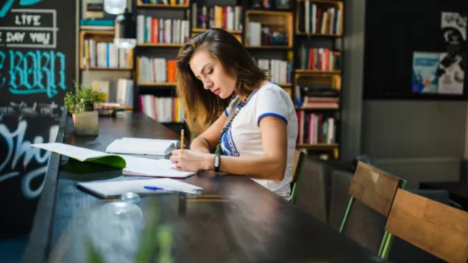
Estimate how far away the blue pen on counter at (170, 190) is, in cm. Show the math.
Edges: (143, 187), (201, 193)
Physical size ≈ 16.6 cm
Size in the image = sqrt((201 - 143)^2 + (193 - 187)^2) = 58 px
Focal length ≈ 570 px
Distance = focal length * physical size / size in the image = 570 * 16.6 / 58 = 163.1 cm
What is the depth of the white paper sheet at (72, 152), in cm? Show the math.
Edges: (31, 145), (113, 154)
Physical size ≈ 31.0 cm
Size in the image = sqrt((113 - 31)^2 + (154 - 145)^2) = 82 px
Distance = focal length * physical size / size in the image = 570 * 31.0 / 82 = 215.5 cm
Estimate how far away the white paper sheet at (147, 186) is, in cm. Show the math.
Edges: (85, 190), (194, 185)
Physical size ≈ 31.4 cm
Size in the image = sqrt((194 - 85)^2 + (190 - 185)^2) = 109 px
Distance = focal length * physical size / size in the image = 570 * 31.4 / 109 = 164.2 cm
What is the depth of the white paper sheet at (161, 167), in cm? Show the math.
Edges: (125, 165), (194, 173)
Physical size ≈ 24.2 cm
Size in the image = sqrt((194 - 125)^2 + (173 - 165)^2) = 69 px
Distance = focal length * physical size / size in the image = 570 * 24.2 / 69 = 199.9 cm
